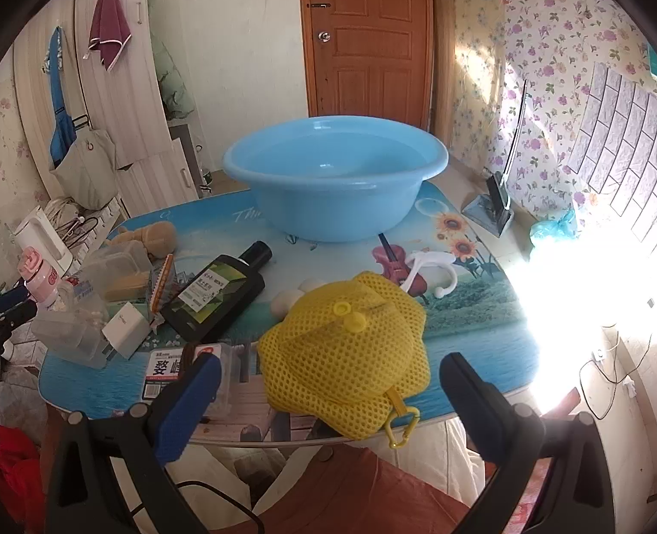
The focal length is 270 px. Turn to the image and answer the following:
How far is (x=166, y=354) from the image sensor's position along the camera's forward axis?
0.162 meters

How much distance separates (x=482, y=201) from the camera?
1.259m

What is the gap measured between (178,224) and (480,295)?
39.5cm

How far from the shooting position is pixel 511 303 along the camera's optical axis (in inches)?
8.24

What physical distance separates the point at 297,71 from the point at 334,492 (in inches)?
68.77

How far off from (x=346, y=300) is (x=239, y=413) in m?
0.110

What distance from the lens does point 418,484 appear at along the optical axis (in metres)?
0.136

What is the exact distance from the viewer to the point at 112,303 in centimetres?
23.4

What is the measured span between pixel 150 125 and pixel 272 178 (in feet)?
2.913

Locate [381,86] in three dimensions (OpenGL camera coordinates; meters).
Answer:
(0.346, 1.189, -1.416)

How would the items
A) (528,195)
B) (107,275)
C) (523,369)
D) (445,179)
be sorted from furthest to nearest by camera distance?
1. (445,179)
2. (528,195)
3. (107,275)
4. (523,369)

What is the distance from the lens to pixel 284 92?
4.373 ft

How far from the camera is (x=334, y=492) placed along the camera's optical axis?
0.146m

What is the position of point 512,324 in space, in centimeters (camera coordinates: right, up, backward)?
(16.8, -5.0, -19.3)

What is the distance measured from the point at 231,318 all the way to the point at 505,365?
9.00 inches

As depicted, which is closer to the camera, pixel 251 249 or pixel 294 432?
pixel 294 432

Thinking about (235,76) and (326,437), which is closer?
(326,437)

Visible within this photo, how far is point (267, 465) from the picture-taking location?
0.385 m

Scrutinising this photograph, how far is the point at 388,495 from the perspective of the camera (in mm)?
129

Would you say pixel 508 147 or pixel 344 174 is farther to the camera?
pixel 508 147

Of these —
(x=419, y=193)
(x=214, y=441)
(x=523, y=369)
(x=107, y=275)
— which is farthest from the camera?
(x=419, y=193)

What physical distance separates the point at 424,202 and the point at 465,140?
1547 millimetres

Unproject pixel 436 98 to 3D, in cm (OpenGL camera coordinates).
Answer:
(74.9, 119.3, -147.0)
